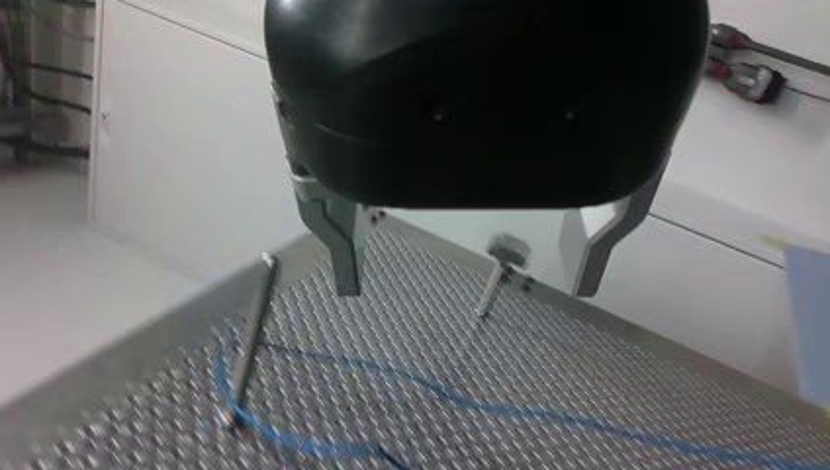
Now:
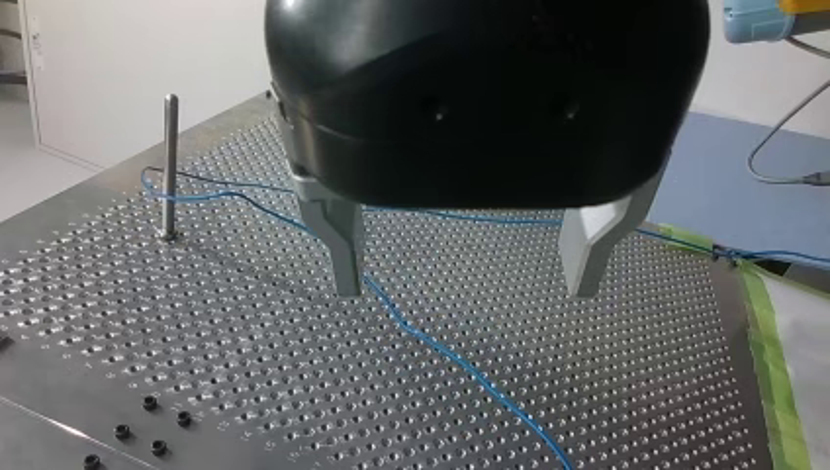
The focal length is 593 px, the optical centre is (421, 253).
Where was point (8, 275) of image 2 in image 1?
out of view
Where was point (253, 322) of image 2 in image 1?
out of view
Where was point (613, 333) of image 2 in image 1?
out of view
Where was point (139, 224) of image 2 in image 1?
[197, 401]
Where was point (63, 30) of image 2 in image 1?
[134, 111]
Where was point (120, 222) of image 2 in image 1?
[173, 398]
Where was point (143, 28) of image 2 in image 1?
[217, 116]
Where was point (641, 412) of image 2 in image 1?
out of view
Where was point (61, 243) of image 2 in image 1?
[91, 435]
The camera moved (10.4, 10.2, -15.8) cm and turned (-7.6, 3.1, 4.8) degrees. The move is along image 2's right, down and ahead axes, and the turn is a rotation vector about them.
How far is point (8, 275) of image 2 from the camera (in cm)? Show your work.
Match in image 1: out of view, so can't triangulate
Depth ≈ 52.9 cm
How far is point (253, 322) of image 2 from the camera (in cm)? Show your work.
Match in image 1: out of view, so can't triangulate
Depth ≈ 56.0 cm
